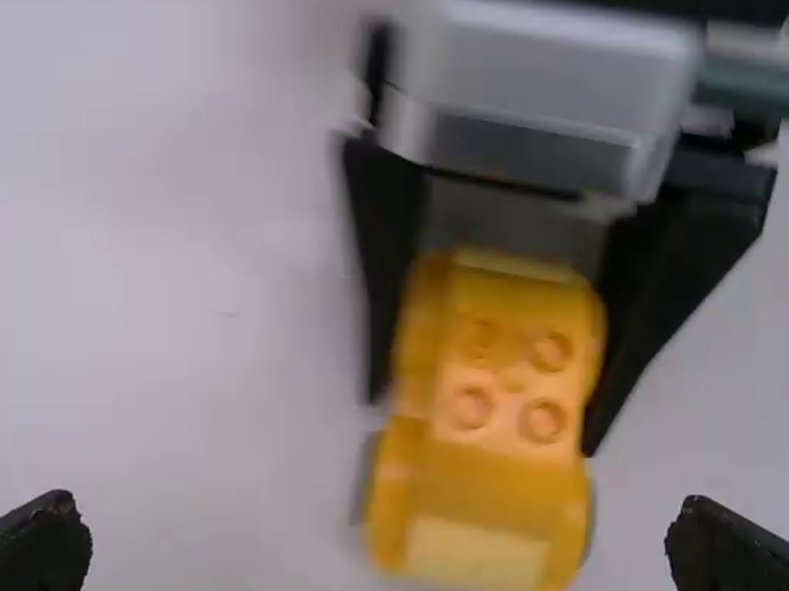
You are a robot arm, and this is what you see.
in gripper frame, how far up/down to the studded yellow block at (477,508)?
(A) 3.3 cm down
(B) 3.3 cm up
A
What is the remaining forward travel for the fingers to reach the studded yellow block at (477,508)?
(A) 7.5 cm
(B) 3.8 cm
B
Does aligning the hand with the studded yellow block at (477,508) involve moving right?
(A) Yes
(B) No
A
